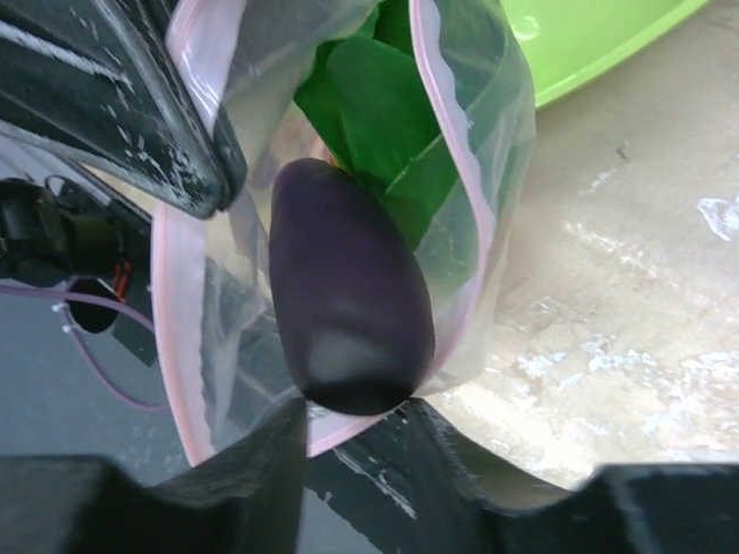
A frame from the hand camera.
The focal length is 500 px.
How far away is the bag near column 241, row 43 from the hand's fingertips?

Approximately 10.1 cm

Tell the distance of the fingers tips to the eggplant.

Approximately 2.9 cm

